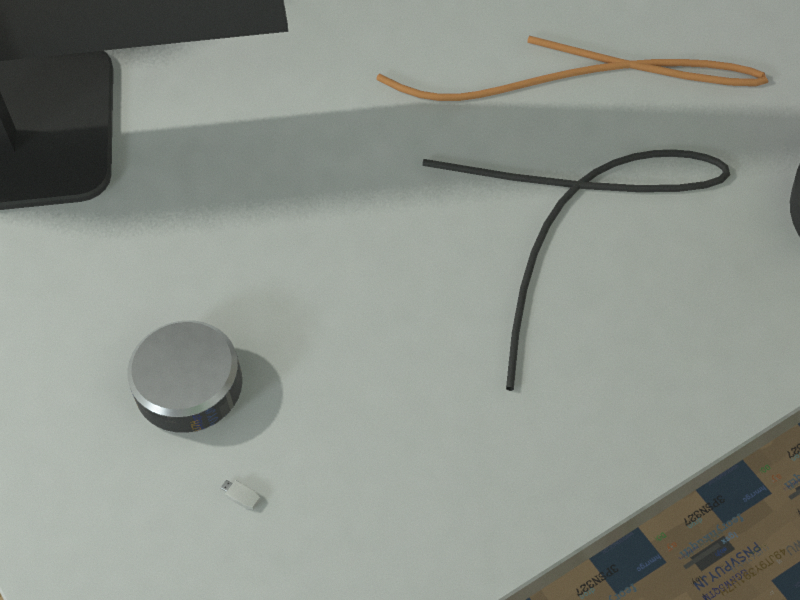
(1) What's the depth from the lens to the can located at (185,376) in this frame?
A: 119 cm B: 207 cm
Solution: A
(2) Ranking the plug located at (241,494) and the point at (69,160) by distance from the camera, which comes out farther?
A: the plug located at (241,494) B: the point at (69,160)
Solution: B
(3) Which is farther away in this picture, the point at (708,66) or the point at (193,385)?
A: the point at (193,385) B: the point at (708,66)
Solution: B
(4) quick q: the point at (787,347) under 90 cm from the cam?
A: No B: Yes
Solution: A
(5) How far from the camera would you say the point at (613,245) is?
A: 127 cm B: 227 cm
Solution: A
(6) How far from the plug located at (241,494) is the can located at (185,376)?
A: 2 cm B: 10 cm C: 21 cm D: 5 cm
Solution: B
